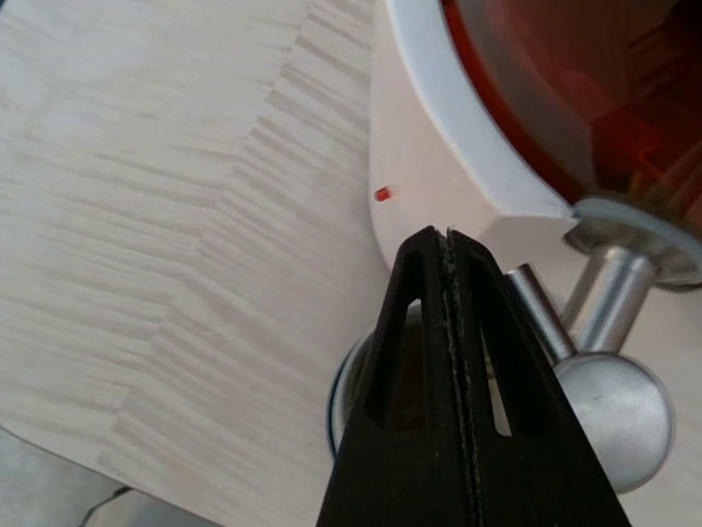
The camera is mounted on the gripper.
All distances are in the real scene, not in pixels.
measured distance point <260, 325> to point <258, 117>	132 mm
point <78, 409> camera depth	368 mm
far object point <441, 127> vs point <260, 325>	Point <260, 325>
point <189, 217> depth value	382 mm
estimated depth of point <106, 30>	407 mm
